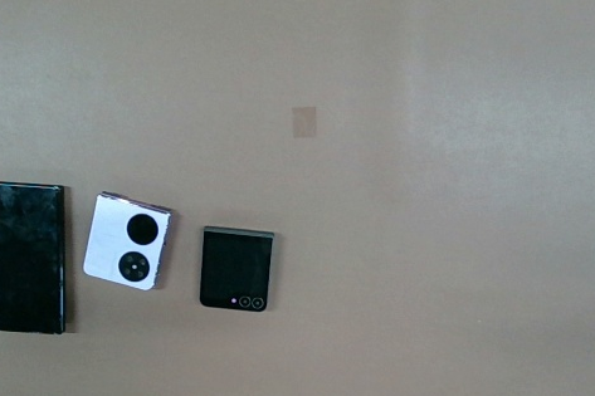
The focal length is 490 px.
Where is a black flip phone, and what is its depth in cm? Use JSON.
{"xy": [25, 210], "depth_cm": 49.4}
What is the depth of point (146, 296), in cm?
52.2
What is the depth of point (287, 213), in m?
0.506
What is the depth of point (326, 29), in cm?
47.2
